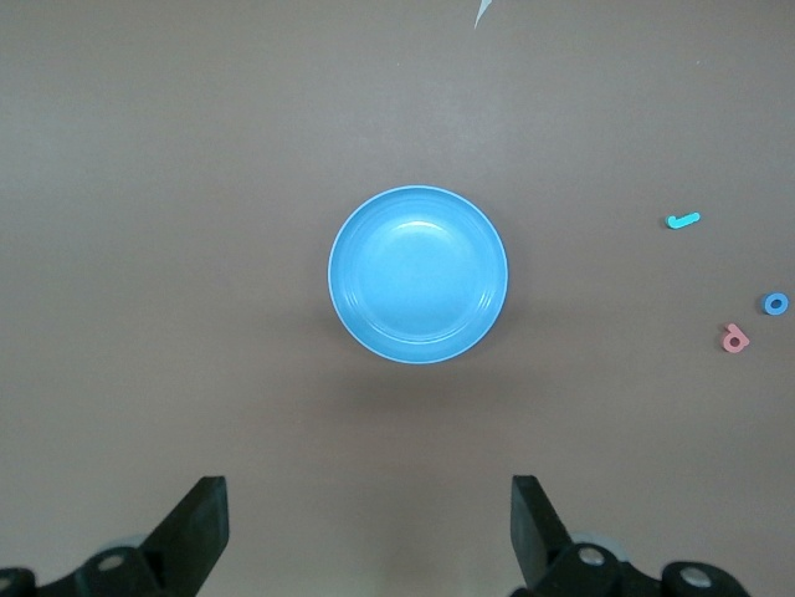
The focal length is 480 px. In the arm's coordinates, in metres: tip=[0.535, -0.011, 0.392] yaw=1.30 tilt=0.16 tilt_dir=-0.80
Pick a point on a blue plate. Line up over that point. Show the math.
Blue plate: pixel (417, 264)
Spot straight below the gripper: (420, 279)
Error right in the picture: about -0.004 m
Error up in the picture: about 0.017 m
Picture right, in the arm's axes = (cos(yaw), sin(yaw)) = (cos(1.30), sin(1.30)) = (0.267, 0.964)
Picture up, in the arm's axes = (-sin(yaw), cos(yaw)) = (-0.964, 0.267)
Move = error right * picture right + error up * picture up = -0.004 * (0.267, 0.964) + 0.017 * (-0.964, 0.267) = (-0.017, 0.001) m
Goal = tip + move = (0.535, -0.011) + (-0.017, 0.001) = (0.518, -0.010) m
Distance to move = sqrt((-0.017)^2 + 0.001^2) = 0.017 m
Already lined up (within 0.02 m)? 0.017 < 0.02, so yes
